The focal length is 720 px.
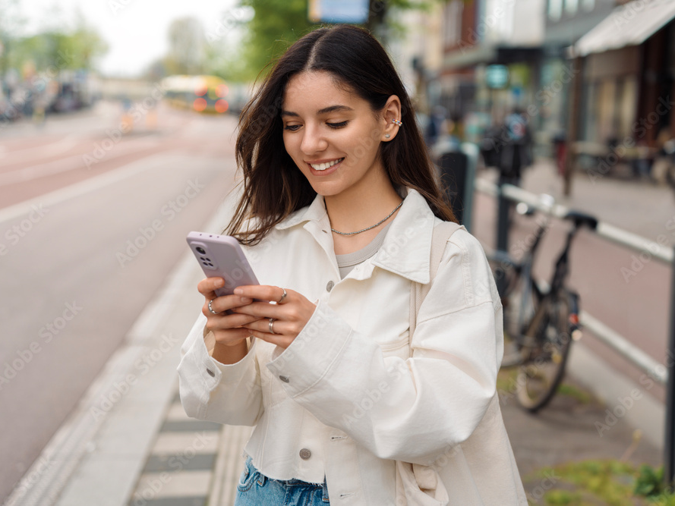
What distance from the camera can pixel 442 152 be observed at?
4.74 metres

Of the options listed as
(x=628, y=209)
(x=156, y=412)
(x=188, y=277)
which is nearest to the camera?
(x=156, y=412)

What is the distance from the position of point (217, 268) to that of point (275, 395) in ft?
1.28

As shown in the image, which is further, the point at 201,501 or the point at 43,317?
the point at 43,317

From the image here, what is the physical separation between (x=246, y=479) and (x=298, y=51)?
1019 millimetres

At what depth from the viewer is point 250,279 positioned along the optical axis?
4.60ft

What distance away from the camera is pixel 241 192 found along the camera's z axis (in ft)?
7.09

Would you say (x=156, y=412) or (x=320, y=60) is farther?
(x=156, y=412)

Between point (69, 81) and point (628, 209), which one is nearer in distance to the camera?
point (628, 209)

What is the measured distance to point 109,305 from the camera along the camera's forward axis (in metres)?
6.81

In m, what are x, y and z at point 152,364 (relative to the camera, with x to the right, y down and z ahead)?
(-1.32, 0.80, 5.11)

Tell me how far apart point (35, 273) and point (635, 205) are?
36.5 ft

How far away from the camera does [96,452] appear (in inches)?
145

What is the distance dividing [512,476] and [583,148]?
20946 mm

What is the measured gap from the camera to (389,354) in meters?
1.54

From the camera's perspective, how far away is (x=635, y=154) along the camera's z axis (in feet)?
57.6

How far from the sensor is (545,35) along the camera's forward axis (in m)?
26.9

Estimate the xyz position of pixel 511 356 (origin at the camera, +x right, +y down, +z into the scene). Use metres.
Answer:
(1.16, 0.69, 4.79)

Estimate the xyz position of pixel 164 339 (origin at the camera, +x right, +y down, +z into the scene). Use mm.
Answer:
(-1387, 693, 5721)

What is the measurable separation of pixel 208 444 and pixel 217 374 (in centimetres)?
245

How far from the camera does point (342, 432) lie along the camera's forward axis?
1.57 m

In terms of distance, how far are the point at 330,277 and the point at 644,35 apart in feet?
46.5

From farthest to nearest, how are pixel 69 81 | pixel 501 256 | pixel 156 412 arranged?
pixel 69 81 → pixel 501 256 → pixel 156 412
